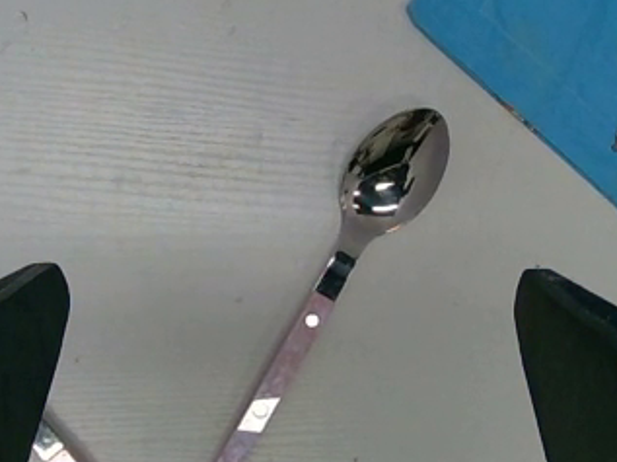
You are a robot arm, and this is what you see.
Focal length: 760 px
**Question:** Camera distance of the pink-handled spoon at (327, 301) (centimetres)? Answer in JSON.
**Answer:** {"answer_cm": 34.8}

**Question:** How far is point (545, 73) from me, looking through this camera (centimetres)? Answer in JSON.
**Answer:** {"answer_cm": 36.8}

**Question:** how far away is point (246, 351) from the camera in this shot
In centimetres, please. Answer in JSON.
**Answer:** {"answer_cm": 34.9}

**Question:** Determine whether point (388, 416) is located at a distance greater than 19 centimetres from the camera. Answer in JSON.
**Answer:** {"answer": true}

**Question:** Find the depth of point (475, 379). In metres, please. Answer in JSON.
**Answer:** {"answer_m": 0.366}

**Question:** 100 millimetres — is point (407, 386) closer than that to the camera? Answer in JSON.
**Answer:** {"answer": false}

